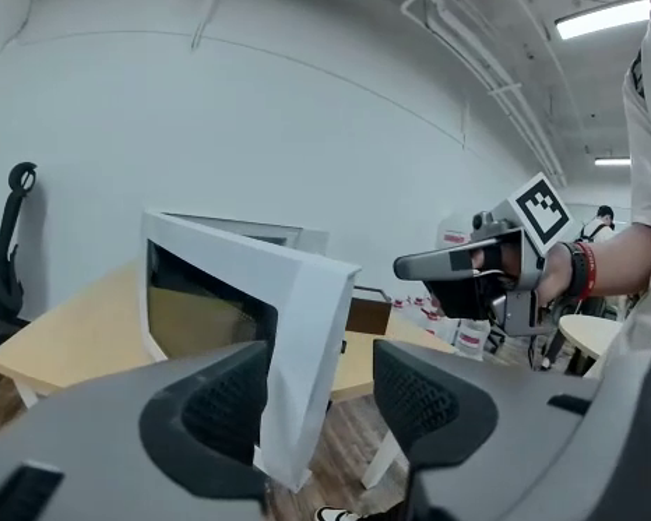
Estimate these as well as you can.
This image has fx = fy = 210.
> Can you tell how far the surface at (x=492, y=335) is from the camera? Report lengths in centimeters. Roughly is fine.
Close to 209 cm.
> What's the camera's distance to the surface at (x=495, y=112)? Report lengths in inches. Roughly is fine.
I'd say 91 in.
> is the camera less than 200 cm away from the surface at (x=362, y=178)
Yes
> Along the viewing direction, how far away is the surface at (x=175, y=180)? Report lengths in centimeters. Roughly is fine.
Approximately 107 cm.
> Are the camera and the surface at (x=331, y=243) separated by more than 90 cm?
Yes
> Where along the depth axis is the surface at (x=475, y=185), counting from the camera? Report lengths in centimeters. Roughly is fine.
That's 228 cm.
